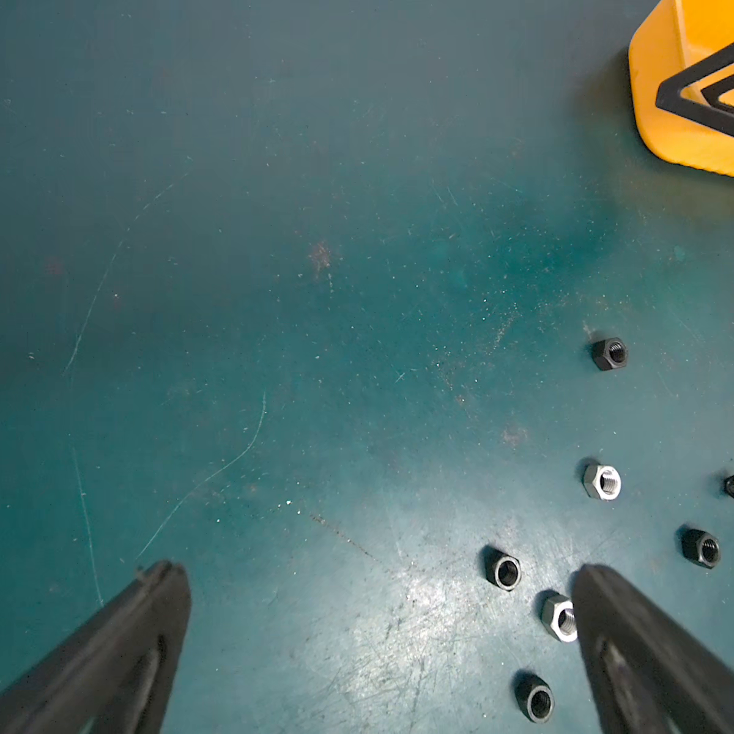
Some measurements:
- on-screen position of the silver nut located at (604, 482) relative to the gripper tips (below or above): above
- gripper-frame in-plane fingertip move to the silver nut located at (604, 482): right by 0.174 meters; down by 0.140 meters
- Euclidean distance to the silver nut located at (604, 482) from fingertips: 0.288 meters
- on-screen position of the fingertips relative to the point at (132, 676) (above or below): above
